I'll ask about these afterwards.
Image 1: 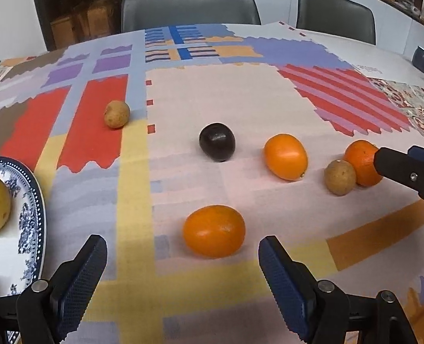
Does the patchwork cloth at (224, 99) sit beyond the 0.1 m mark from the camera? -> Yep.
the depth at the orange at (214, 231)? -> Approximately 0.123 m.
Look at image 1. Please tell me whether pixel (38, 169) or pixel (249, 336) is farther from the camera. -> Pixel (38, 169).
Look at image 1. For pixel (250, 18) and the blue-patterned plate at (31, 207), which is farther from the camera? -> Pixel (250, 18).
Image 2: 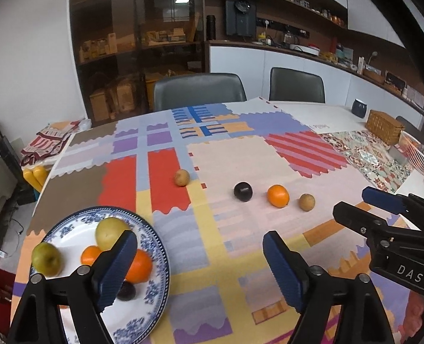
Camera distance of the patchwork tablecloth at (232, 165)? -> Approximately 0.354 m.
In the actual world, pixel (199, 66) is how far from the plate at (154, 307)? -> Approximately 1.409 m.
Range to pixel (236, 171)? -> Approximately 0.341 m.
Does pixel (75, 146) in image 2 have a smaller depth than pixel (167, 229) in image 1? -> Nope.
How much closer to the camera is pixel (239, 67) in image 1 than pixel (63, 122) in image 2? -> 0.796 m.
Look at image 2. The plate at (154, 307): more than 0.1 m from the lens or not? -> Yep.
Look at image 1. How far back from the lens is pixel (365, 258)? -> Approximately 0.137 m.
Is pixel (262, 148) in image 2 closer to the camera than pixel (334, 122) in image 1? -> Nope.
